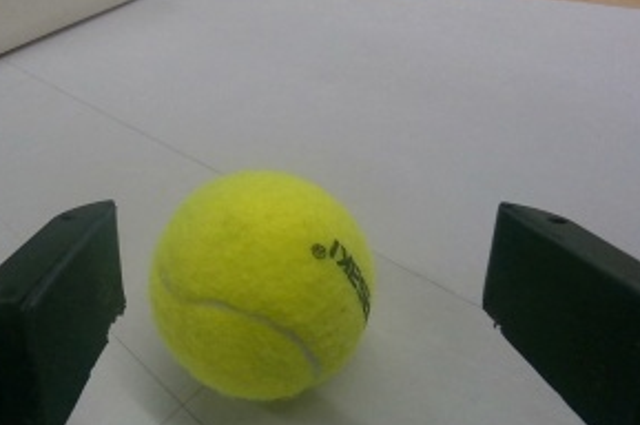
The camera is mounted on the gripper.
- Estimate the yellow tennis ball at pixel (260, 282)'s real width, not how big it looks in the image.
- Roughly 2.4 inches.
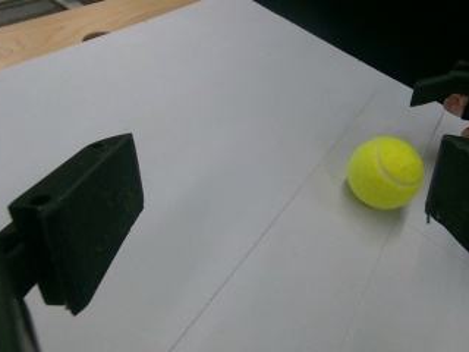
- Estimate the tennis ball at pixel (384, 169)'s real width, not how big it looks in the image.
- Roughly 2.5 inches.
